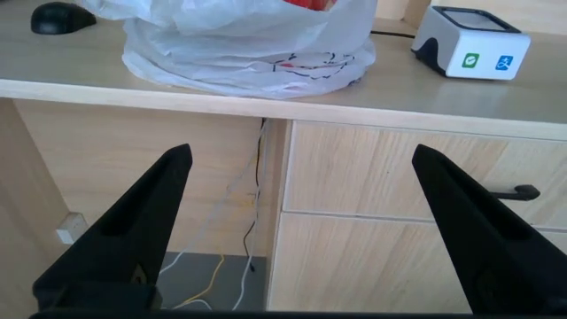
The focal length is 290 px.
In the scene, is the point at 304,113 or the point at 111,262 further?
the point at 304,113

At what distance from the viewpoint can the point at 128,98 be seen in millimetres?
271

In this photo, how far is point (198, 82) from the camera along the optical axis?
262mm

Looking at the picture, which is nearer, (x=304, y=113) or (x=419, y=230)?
(x=304, y=113)

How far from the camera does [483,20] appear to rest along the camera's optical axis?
37.4 cm

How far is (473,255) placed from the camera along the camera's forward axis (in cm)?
8.7

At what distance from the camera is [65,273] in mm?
66

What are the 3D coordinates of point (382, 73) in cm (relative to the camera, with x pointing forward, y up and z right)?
(34.3, 11.0, 12.4)

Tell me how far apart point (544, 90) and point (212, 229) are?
100.5 centimetres

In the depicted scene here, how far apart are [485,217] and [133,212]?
0.370 ft

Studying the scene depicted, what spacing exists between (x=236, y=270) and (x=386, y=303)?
0.721 metres

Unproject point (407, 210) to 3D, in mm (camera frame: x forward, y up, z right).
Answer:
(368, -59, 166)

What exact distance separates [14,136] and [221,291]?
2.641ft

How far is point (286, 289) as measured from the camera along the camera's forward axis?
482 millimetres

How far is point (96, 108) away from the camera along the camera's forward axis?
2.609 feet

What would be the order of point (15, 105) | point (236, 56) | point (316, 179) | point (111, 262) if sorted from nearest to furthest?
point (111, 262), point (236, 56), point (316, 179), point (15, 105)

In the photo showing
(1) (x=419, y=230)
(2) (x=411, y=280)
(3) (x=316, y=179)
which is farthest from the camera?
(2) (x=411, y=280)

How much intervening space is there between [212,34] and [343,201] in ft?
0.794

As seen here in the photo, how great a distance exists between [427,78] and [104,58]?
386mm

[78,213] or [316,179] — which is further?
[78,213]

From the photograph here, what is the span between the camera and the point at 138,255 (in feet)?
0.265

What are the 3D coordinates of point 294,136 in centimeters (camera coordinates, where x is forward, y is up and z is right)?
(29.9, 2.9, 1.6)

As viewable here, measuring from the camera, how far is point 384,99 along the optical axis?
0.289 m
